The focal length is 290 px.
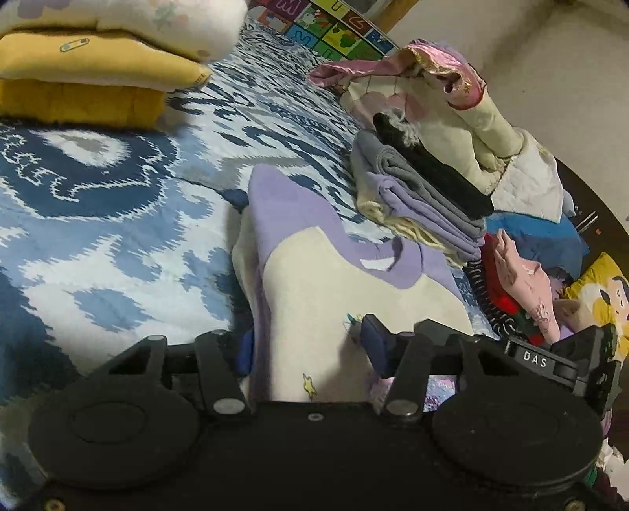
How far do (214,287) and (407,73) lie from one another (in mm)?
886

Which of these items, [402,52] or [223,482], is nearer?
[223,482]

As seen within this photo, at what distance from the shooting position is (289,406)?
63 mm

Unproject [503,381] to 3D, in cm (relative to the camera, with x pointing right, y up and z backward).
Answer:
(5.0, -3.4, -6.0)

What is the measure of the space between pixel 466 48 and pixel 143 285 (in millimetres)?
2086

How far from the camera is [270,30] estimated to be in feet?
3.82

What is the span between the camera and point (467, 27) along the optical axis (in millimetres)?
1226

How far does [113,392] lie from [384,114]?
0.45 metres

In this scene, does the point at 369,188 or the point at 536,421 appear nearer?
the point at 536,421

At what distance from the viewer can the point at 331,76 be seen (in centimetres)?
95.4

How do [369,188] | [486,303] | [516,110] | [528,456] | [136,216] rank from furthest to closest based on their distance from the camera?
[516,110], [486,303], [369,188], [136,216], [528,456]

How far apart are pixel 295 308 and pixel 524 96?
2.00 metres

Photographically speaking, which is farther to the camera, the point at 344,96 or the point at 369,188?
the point at 344,96

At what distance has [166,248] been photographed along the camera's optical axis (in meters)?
0.15

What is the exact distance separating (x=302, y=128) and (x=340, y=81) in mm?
647

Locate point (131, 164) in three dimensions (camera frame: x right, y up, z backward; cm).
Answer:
(-12.4, 6.0, -16.3)

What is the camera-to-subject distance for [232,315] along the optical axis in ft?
0.49

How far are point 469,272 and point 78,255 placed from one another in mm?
555

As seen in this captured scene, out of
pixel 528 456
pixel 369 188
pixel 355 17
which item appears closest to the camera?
pixel 528 456

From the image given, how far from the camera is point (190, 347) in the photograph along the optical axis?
90 mm

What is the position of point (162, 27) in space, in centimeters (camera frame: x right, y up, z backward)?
(-9.6, 14.2, -12.4)

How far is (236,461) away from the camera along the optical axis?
4.4 cm

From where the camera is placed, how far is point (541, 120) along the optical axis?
116.8cm
